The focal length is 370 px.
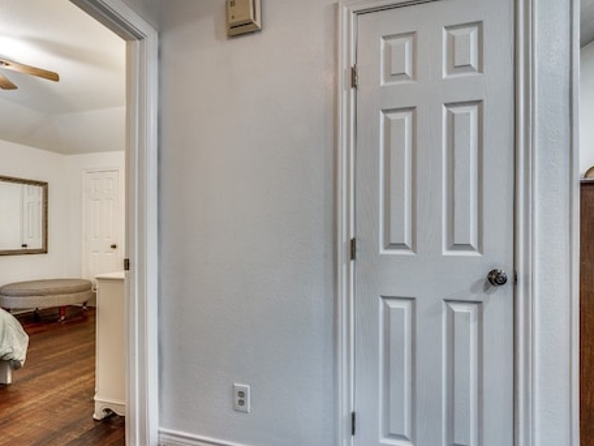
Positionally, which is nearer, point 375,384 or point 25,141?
point 375,384

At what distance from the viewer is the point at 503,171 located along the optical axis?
4.52ft

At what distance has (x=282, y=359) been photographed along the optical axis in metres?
1.65

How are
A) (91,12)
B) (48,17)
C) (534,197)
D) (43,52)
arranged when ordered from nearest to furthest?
(534,197)
(91,12)
(48,17)
(43,52)

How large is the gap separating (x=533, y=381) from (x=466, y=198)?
2.37 ft

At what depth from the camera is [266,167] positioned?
1.70 meters

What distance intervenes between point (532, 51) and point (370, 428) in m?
1.60

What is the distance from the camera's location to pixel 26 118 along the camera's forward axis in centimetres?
437

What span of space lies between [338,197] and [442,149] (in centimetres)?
46

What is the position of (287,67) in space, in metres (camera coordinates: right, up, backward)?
(-0.04, 0.70, -1.68)

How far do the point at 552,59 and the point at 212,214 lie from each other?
1529mm

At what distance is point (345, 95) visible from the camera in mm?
1563

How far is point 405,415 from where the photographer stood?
57.4 inches

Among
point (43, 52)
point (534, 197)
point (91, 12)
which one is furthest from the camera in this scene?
point (43, 52)

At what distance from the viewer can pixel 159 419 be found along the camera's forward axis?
6.09 feet

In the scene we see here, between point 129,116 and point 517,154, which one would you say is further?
point 129,116

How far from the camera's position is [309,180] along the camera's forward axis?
64.1 inches

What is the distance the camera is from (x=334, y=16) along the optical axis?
5.27 ft

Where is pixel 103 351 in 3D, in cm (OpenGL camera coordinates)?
(-112, -75, -215)

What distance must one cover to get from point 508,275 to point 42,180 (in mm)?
5770

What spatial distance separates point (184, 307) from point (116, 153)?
4081 mm

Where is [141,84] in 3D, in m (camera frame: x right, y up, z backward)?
(-0.75, 0.67, -1.83)
